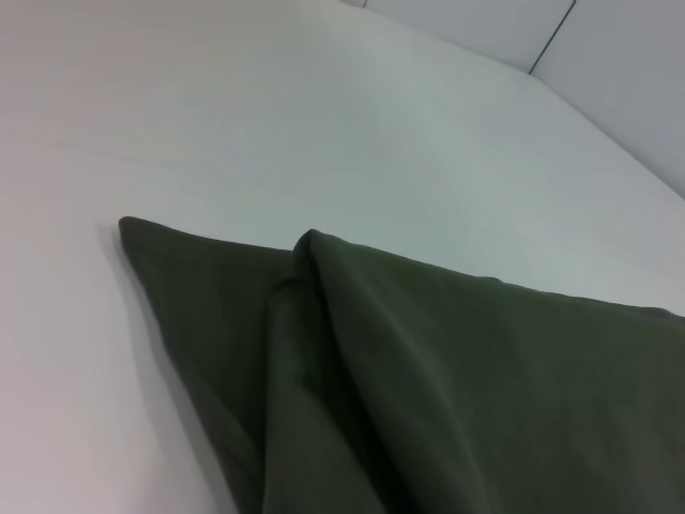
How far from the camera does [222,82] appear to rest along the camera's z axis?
512mm

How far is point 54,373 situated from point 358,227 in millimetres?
229

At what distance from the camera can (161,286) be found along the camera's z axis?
28.4cm

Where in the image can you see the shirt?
(429, 374)

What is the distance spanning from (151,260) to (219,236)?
5.4cm

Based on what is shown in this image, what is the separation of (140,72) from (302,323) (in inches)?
10.38

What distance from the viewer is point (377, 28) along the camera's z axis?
0.925m

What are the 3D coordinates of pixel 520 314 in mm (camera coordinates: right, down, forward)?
(118, 34, 416)

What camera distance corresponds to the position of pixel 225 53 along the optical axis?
569mm

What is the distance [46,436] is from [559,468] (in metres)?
0.218

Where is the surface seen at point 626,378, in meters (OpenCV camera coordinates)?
(0.179, 0.072, 0.405)

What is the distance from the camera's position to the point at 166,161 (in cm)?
37.8

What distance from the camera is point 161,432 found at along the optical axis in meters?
0.229

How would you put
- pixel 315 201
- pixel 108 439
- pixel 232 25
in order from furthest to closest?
1. pixel 232 25
2. pixel 315 201
3. pixel 108 439

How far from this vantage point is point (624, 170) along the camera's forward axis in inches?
36.34

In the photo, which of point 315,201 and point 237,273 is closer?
point 237,273

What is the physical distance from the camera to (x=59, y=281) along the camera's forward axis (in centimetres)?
26.4

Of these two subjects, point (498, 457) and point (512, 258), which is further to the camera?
point (512, 258)
